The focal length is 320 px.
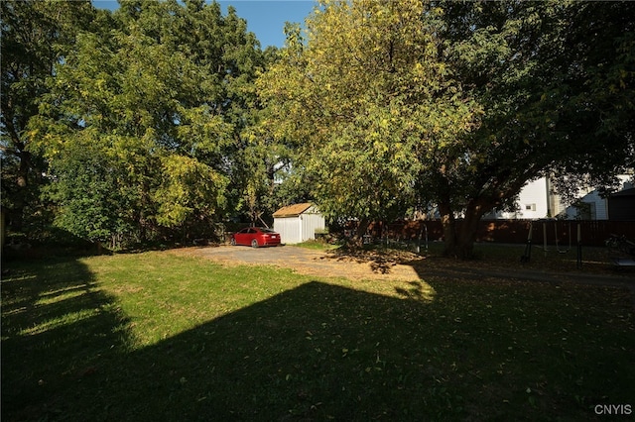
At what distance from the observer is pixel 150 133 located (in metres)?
19.1

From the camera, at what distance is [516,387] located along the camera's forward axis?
3416 millimetres

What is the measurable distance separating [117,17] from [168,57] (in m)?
7.64

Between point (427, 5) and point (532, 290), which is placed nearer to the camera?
point (532, 290)

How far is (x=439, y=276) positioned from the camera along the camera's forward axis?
31.8 feet

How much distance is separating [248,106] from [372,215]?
17.5 metres

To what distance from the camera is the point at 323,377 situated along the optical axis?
3.68 meters

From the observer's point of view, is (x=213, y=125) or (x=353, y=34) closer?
(x=353, y=34)

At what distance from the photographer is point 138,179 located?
19.5 meters

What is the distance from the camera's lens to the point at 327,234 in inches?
1033

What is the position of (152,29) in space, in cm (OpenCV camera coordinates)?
(-1271, -1401, 2447)

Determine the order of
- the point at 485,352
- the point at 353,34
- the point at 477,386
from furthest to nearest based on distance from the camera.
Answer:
the point at 353,34
the point at 485,352
the point at 477,386

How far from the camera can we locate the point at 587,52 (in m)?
7.75

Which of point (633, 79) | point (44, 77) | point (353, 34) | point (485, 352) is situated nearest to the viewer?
point (485, 352)

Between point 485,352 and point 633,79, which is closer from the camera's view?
point 485,352

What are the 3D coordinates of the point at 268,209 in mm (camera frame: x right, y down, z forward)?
(-4758, -144, 30812)

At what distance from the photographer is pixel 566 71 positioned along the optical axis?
837 centimetres

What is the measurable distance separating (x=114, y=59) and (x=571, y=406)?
81.9ft

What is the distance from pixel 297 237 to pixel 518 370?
72.3 ft

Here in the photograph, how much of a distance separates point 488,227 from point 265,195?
1854 cm

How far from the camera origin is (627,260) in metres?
9.83

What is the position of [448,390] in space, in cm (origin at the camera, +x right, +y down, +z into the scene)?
(139, 191, 337)

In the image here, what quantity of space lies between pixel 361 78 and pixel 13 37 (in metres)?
21.5
